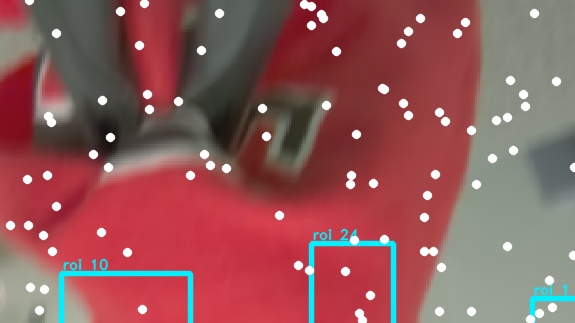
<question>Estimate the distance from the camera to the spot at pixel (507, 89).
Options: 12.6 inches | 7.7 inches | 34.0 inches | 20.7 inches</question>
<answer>12.6 inches</answer>
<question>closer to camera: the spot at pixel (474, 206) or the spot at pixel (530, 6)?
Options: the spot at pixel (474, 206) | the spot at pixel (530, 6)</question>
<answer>the spot at pixel (530, 6)</answer>
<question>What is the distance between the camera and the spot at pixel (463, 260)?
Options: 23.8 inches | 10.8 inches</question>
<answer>23.8 inches</answer>
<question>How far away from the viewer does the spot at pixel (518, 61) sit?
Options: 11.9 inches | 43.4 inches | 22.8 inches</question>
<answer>11.9 inches</answer>
